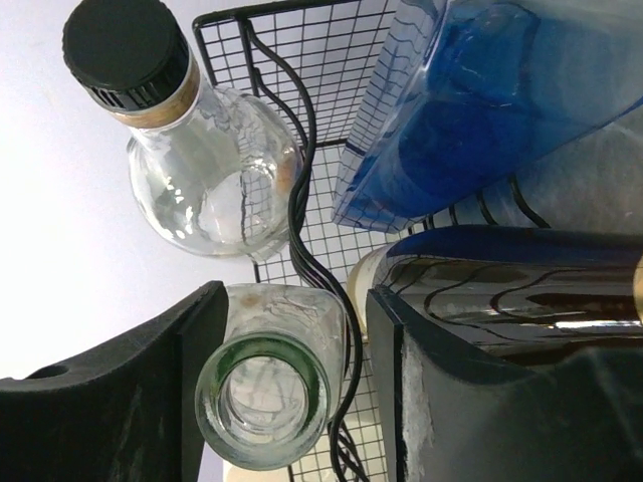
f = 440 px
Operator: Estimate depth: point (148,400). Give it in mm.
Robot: approx. 81 mm
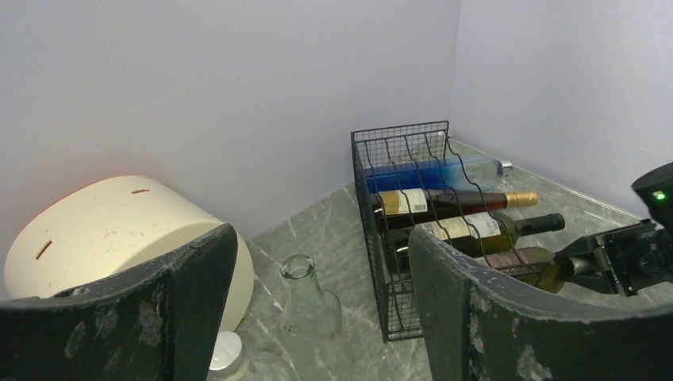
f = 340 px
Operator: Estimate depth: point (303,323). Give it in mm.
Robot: approx. 318 mm
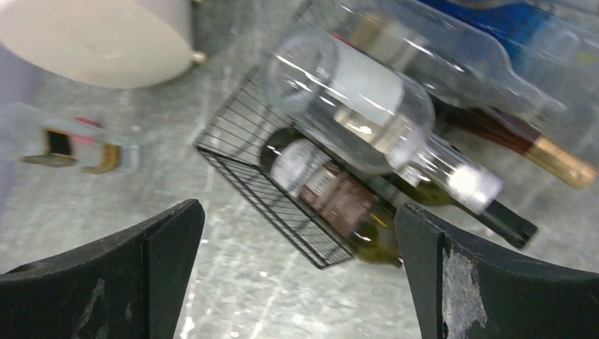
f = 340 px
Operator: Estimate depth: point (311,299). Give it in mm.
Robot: approx. 448 mm
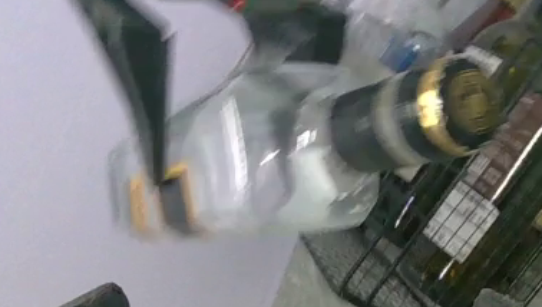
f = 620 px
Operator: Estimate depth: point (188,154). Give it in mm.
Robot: approx. 269 mm
